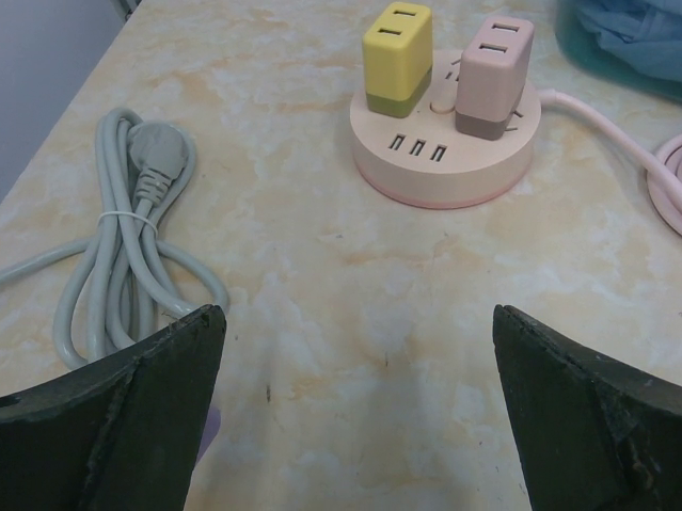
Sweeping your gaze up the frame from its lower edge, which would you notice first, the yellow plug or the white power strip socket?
The white power strip socket
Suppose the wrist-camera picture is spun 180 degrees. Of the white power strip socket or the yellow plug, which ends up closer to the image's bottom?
The yellow plug
